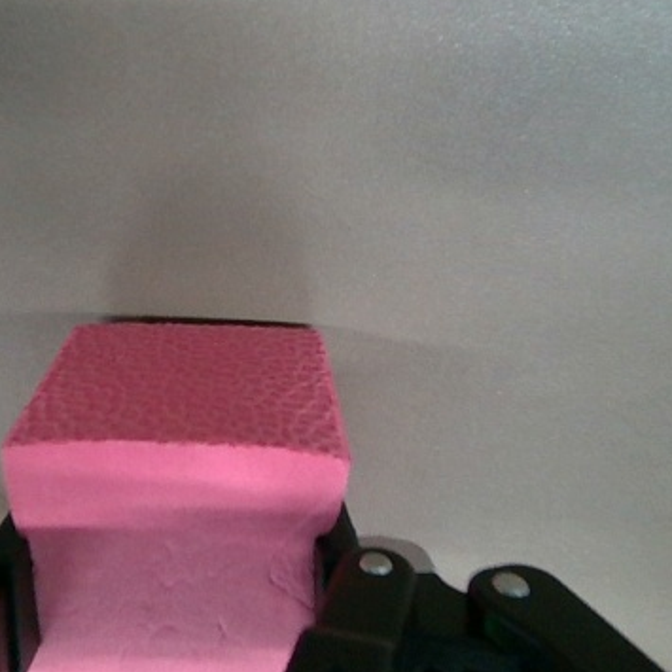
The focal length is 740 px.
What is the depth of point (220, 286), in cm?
18.0
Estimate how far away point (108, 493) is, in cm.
12.5
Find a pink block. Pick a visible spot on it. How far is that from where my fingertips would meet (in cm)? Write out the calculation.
Where the fingertips would meet: pixel (183, 498), depth ≈ 16.4 cm
Pink block: pixel (175, 457), depth ≈ 12.3 cm
Ahead = object depth − fingertip depth = 12.3 − 16.4 = -4.1 cm
Right of the fingertips ≈ 0.1 cm
Down from the fingertips ≈ -2.2 cm
Total distance = √(ahead² + right² + down²) = √((-4.1)² + 0.1² + (-2.2)²) = 4.7 cm
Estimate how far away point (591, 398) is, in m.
0.18
